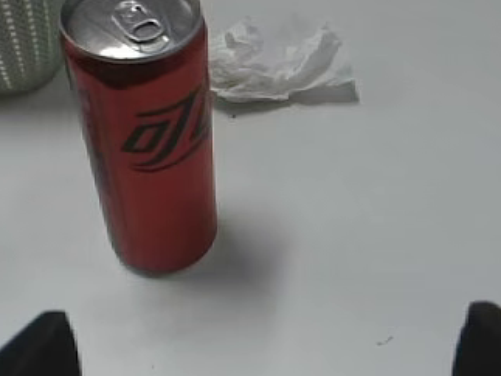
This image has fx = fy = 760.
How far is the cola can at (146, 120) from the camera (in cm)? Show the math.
Actual size ≈ 5.4 cm
Endpoints: (83, 136), (210, 105)
Apparent size = sqrt((210 - 83)^2 + (136 - 105)^2) = 131 px
Depth = focal length * actual size / apparent size = 760 * 5.4 / 131 = 31.3 cm
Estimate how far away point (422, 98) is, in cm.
46.9
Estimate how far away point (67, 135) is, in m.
0.445
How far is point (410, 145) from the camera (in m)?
0.445
